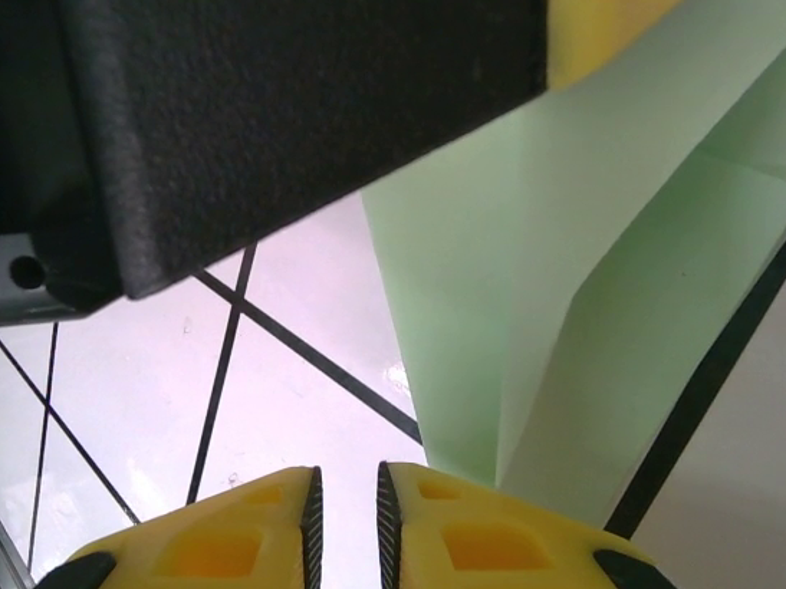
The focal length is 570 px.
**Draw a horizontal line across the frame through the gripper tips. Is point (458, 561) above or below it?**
below

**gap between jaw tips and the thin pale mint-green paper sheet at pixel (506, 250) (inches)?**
2.0in

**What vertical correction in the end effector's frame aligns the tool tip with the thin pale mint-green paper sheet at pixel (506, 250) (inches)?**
up: 1.3in

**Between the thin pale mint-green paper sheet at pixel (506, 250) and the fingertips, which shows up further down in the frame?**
the fingertips

